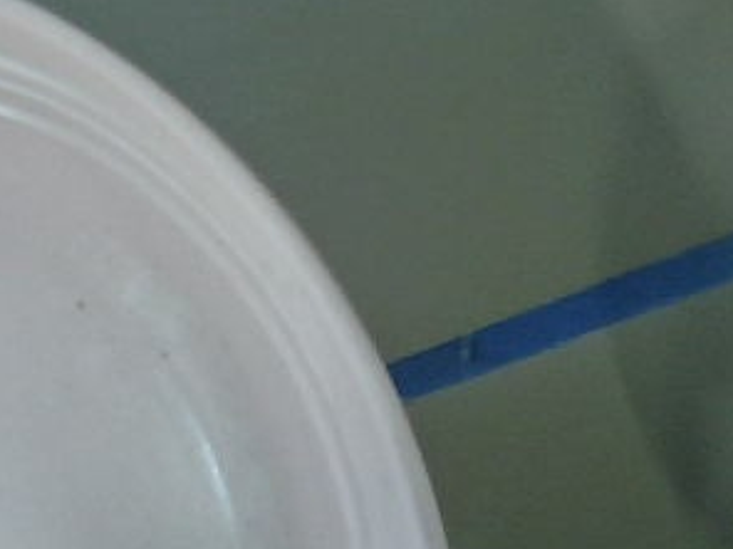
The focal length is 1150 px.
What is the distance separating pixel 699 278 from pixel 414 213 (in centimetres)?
6.4

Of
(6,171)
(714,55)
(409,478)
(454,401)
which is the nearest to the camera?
(409,478)

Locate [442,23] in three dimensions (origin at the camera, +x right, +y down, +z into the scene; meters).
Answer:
(0.017, -0.057, 0.257)

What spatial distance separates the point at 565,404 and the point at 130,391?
0.353ft

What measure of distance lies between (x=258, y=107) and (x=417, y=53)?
4.0 centimetres

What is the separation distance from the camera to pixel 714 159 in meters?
0.24

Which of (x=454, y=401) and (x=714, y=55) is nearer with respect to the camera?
(x=714, y=55)

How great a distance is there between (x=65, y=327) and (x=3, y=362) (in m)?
0.01

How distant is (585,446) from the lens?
25.7 centimetres

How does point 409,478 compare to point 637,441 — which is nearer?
point 409,478

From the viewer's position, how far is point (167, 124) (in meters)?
0.16

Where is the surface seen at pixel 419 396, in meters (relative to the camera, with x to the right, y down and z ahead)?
(0.012, 0.028, 0.265)

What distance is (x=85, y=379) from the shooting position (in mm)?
192

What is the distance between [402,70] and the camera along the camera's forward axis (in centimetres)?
26.0

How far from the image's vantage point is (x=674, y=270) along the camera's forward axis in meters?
0.25

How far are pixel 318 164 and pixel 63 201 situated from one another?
92 millimetres

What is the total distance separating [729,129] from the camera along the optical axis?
0.796 ft

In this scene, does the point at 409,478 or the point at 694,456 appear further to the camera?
the point at 694,456

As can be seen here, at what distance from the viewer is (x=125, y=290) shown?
7.30 inches

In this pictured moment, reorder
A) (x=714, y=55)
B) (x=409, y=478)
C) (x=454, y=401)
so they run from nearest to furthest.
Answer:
1. (x=409, y=478)
2. (x=714, y=55)
3. (x=454, y=401)

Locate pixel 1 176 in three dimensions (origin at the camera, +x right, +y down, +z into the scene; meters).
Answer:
(-0.059, -0.016, 0.186)

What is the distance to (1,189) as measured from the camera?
0.19 m
